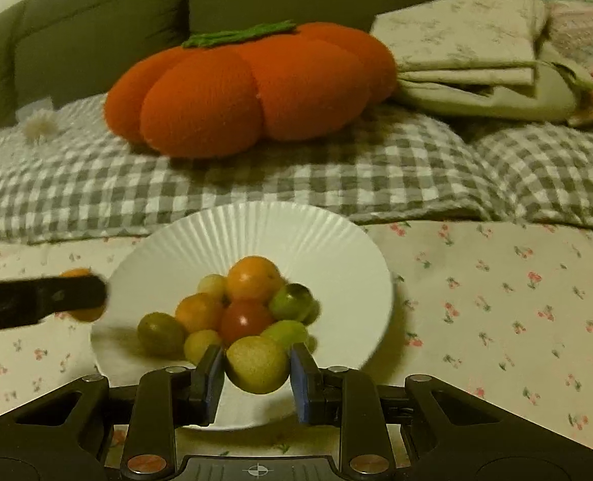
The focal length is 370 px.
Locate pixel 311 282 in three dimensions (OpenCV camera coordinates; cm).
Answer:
(1.1, 3.1, 28.2)

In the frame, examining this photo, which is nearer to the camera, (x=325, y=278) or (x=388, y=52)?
(x=325, y=278)

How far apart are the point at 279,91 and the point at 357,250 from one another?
0.546 feet

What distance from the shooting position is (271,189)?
0.365 m

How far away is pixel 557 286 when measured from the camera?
0.259 meters

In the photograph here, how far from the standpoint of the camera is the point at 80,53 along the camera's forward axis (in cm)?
77.8

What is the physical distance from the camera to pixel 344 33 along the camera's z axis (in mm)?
392

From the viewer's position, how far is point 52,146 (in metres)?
0.493

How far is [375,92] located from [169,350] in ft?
1.064

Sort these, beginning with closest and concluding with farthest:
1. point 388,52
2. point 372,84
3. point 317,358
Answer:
1. point 317,358
2. point 372,84
3. point 388,52

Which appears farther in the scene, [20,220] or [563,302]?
[20,220]

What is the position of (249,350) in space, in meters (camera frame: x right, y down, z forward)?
(-0.016, 0.039, 0.130)

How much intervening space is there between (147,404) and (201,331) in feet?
0.531

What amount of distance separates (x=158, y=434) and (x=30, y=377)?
0.888 ft

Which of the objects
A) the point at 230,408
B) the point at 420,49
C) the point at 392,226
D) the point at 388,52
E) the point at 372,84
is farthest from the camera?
the point at 420,49

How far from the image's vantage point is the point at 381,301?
231 millimetres

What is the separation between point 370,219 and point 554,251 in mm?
176

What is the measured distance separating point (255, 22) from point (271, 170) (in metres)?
0.544

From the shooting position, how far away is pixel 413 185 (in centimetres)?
34.6

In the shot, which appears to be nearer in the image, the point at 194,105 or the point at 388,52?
the point at 194,105

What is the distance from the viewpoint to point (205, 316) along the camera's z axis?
0.800ft

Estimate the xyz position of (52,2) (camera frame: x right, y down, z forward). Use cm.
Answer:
(-67.3, -70.8, 76.5)

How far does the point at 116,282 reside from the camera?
27.1cm
